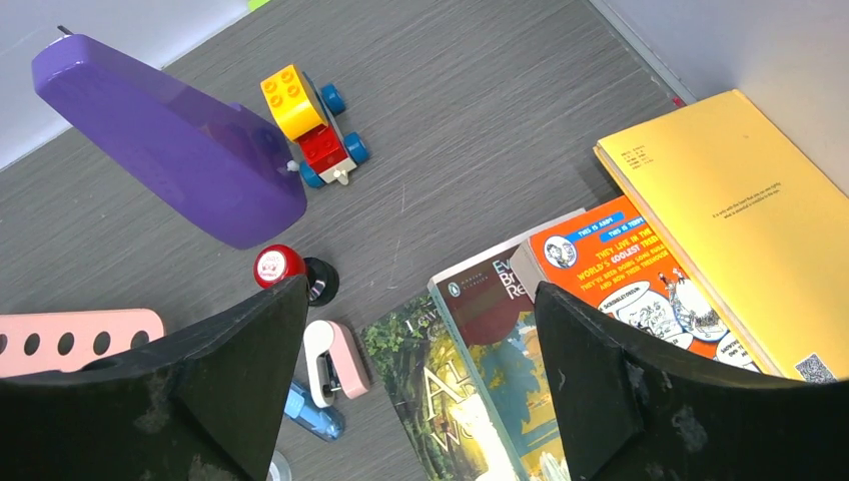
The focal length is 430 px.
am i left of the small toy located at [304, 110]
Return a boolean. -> false
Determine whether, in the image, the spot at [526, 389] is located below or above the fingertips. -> below
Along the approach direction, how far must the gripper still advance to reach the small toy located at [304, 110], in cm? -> 21.7 cm
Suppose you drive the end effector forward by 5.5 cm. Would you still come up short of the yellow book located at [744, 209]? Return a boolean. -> true
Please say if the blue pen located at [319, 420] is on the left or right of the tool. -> left
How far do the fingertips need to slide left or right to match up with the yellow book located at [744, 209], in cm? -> right by 22.1 cm
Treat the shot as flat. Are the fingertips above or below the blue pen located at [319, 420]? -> above
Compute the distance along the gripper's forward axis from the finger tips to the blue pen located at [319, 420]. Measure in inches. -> 1.0 in
